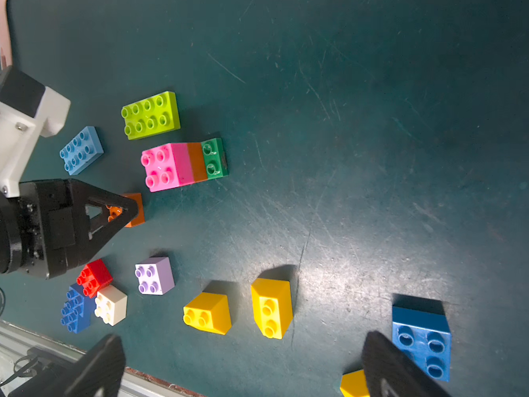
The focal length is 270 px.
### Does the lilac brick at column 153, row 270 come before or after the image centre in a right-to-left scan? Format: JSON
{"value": "after"}

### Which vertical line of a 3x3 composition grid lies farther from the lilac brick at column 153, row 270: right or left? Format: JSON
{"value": "right"}

